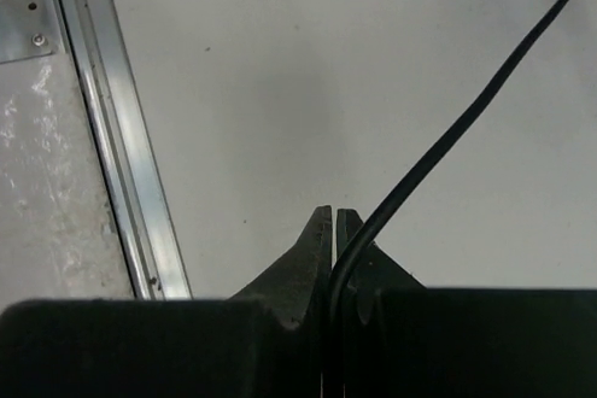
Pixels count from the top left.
The gripper tips — how far from the arm mount plates at pixel (3, 31)? (in centimetres)
=> approx. 33.9 cm
